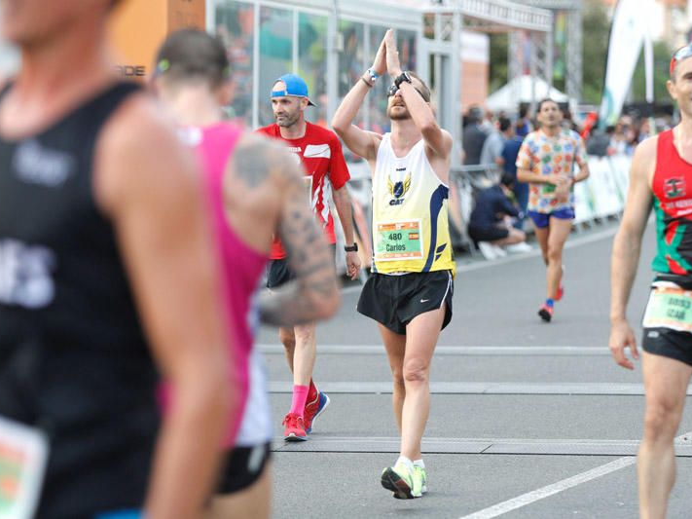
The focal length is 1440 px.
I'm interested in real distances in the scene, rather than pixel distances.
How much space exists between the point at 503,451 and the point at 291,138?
7.62 feet

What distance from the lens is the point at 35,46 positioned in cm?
229

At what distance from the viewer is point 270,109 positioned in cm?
1739

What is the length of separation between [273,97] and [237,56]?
838 cm

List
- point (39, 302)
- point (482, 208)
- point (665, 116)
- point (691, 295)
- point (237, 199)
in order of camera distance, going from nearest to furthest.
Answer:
point (39, 302) → point (237, 199) → point (691, 295) → point (482, 208) → point (665, 116)

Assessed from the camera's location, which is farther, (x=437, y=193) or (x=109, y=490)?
(x=437, y=193)

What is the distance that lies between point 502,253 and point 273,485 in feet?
46.4

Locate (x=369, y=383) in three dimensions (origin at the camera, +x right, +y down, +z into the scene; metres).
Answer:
(0.17, 0.89, 10.41)

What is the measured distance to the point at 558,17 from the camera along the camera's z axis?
46355 mm

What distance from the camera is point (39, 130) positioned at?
230 centimetres

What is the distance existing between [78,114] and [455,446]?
6.05m

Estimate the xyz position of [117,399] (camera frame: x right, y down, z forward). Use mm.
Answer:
(-371, 228, 2339)

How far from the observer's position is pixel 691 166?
5.40 m

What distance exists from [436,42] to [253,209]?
21214mm

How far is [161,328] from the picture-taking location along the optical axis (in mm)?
2244

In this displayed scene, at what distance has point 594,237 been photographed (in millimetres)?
24132

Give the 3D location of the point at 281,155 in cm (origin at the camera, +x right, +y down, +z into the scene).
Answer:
(-16, -25, 350)

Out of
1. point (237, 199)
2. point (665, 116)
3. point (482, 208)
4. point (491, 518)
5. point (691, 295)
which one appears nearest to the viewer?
point (237, 199)

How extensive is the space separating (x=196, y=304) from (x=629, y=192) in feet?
11.4

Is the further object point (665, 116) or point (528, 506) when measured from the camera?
point (665, 116)

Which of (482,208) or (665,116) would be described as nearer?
(482,208)

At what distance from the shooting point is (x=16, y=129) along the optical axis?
7.69 feet

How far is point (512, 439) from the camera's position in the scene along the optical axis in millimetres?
8252
